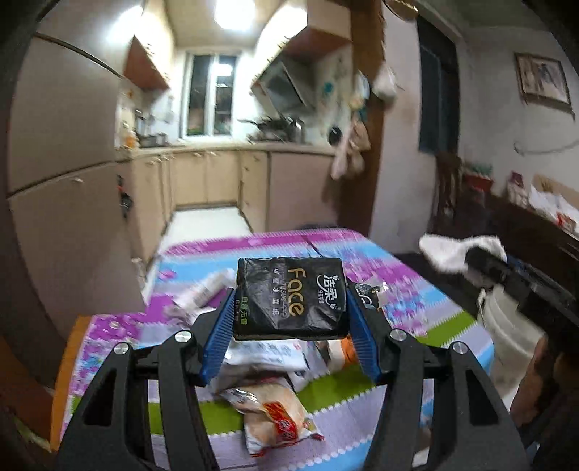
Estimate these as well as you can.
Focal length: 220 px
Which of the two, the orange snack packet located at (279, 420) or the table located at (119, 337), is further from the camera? The table.
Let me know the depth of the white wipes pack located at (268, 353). Approx. 0.22 m.
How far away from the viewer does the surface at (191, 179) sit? Approx. 2.45 m.
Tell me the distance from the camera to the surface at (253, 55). Approx. 2.31 m.
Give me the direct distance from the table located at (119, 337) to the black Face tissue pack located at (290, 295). Approx. 0.40 m.
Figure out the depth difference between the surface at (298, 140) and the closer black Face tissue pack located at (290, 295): Approx. 1.44 m.
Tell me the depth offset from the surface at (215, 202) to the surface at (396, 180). Approx. -1.41 m.
